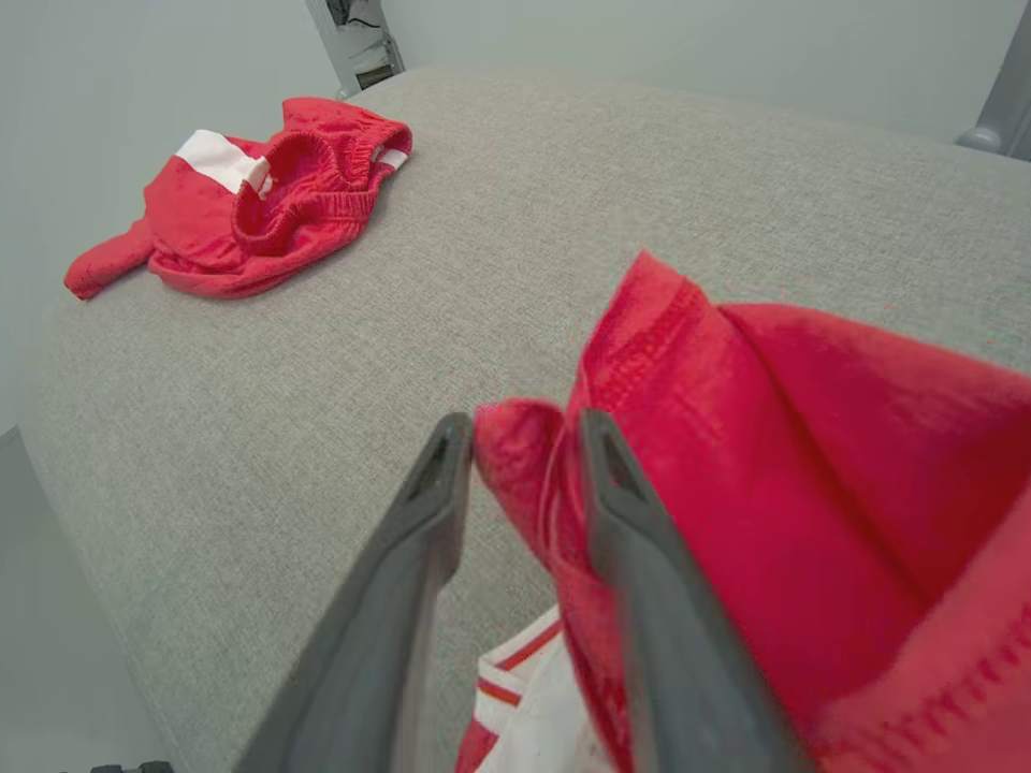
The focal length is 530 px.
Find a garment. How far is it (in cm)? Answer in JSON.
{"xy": [255, 205], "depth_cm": 34.5}
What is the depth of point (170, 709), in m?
0.218
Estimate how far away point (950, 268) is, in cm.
23.2
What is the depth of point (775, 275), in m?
0.249
